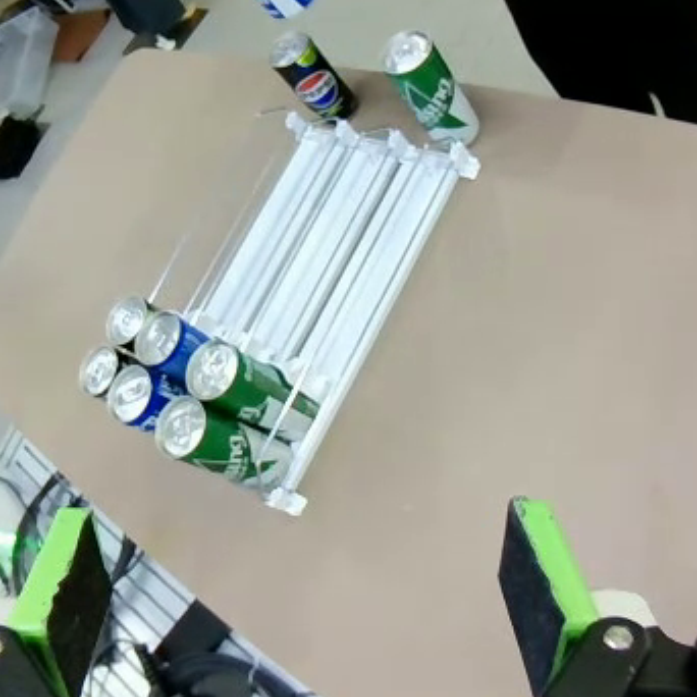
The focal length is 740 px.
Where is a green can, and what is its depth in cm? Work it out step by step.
Location: (414, 64)
Endpoints: (408, 104), (453, 76)
Size in the image = sqrt((453 - 408)**2 + (104 - 76)**2) = 53 px
Physical size ~ 4.9 cm
Depth = focal length * physical size / size in the image = 740 * 4.9 / 53 = 68.4 cm
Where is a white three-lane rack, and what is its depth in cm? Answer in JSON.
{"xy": [306, 276], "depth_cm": 75.7}
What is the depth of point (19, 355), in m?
0.985
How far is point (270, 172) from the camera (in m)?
0.864
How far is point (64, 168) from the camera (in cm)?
113.5
